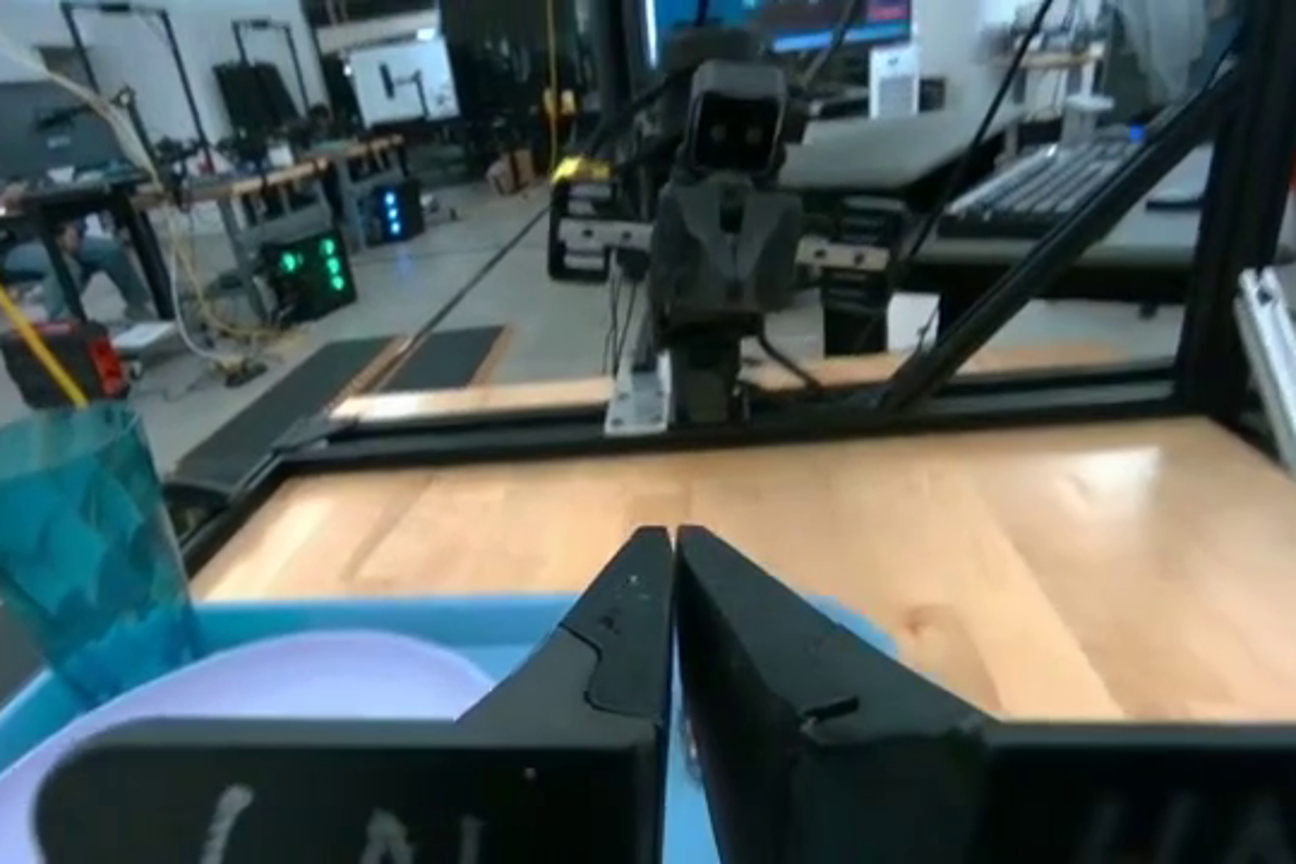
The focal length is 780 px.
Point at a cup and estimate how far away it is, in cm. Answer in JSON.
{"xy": [68, 577], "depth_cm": 36.0}
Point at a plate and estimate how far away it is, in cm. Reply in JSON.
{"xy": [277, 685], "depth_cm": 39.2}
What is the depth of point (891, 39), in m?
1.247
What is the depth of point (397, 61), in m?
5.441
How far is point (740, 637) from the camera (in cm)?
7.2
